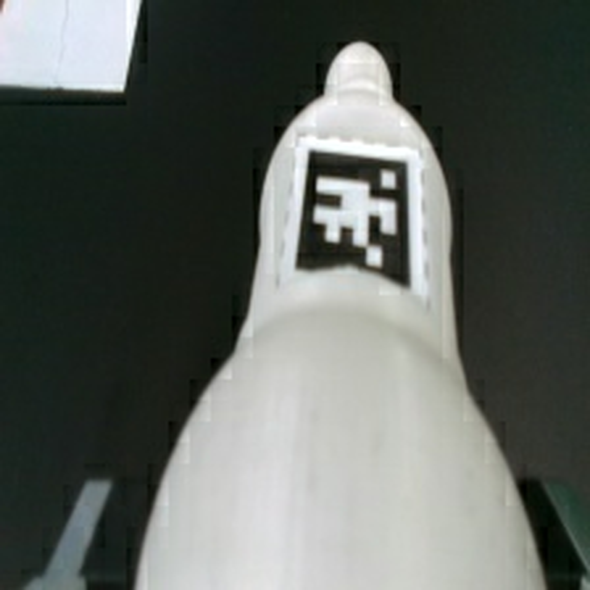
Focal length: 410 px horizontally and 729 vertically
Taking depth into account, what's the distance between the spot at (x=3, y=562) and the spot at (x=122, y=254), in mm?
My estimate is 53 mm.

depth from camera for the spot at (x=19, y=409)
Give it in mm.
I'd estimate 108 mm.

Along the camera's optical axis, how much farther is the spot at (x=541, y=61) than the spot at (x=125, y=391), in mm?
Around 54 mm, I think.

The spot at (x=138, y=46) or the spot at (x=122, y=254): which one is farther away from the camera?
The farther one is the spot at (x=138, y=46).

